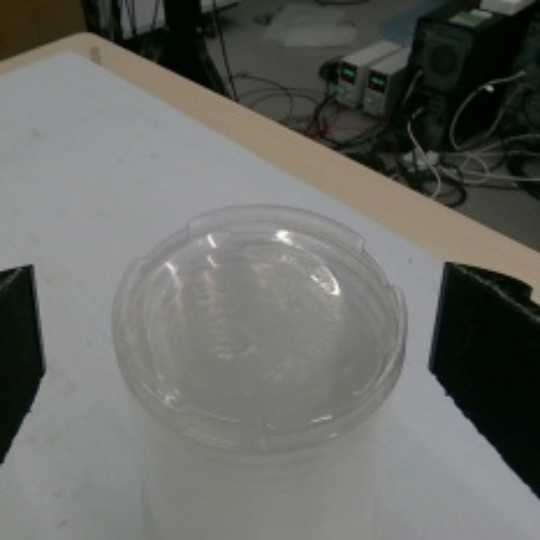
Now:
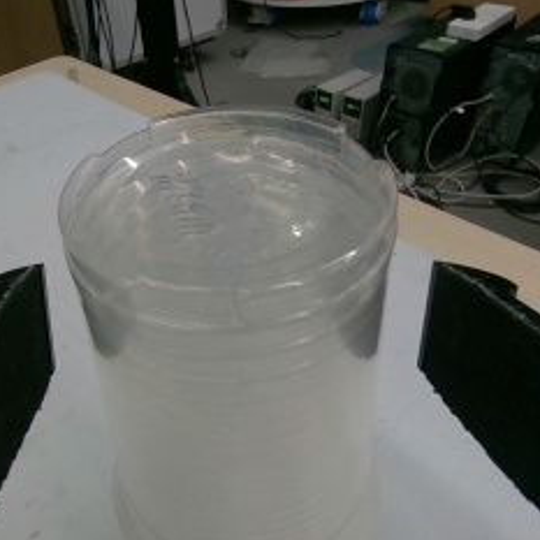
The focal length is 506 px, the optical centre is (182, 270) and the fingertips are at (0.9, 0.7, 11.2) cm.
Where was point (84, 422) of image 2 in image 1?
[108, 419]
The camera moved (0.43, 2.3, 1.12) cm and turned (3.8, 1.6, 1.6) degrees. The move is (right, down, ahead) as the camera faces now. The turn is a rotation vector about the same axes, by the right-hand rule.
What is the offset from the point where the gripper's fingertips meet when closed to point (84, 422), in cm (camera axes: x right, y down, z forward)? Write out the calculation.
Same point in image 1: (108, 419)
Lens distortion: small
Without the rotation = (108, 419) rotated by (-3.8, -1.6, -1.6) degrees = (96, 459)
Disparity in y = 459 - 422 = 37 px
Pixels from centre = 459 - 270 = 189 px
Depth = (focal length · move down - pixels from centre · move ahead) / disparity = (506 · 2.3 - 189 · 1.12) / 37 = (1163.8 - 211.68) / 37 = 952.12 / 37 = 25.7 cm
Right of the camera = (x - centre x) · depth / focal length = (84 - 182) · 25.7 / 506 = -5.0 cm
Down from the camera = (y - centre y) · depth / focal length = (422 - 270) · 25.7 / 506 = 7.7 cm
Offset = (right, down, depth) - fingertips = (-5.0, 7.7, 25.7) - (0.9, 0.7, 11.2) = (-5.9, 7.0, 14.5) cm
Between the fingers? no
